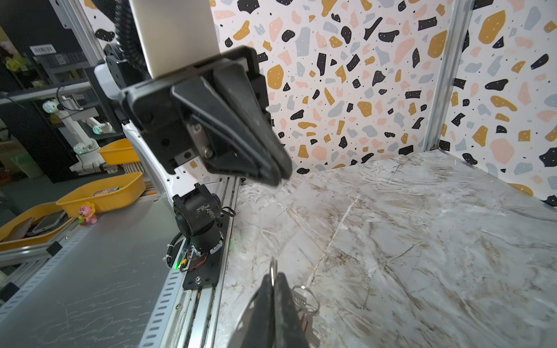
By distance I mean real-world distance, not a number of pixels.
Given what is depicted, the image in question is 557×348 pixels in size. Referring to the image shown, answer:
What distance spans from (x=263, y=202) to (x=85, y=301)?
17.19 inches

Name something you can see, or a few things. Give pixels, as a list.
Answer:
- thin wire ring (273, 267)

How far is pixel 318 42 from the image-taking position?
0.587m

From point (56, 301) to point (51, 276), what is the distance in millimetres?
101

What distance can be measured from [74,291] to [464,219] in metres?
0.875

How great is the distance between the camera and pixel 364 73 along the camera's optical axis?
24.73 inches

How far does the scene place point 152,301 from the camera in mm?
383

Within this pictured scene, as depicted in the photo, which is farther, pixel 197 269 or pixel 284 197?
pixel 284 197

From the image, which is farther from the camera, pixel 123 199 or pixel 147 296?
pixel 123 199

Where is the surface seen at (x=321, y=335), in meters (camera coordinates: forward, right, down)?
(0.296, 0.073, 0.233)

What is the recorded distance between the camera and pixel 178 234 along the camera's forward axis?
508mm

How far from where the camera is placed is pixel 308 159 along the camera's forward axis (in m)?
0.747

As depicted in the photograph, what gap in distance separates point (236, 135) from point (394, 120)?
763 mm

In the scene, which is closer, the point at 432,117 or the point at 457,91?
the point at 457,91

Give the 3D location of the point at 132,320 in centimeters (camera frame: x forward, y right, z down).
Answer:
(35.9, -26.2, 25.7)

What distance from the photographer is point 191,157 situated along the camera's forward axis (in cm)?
15.9

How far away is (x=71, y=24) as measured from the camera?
497mm

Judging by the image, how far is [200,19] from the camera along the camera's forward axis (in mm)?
123
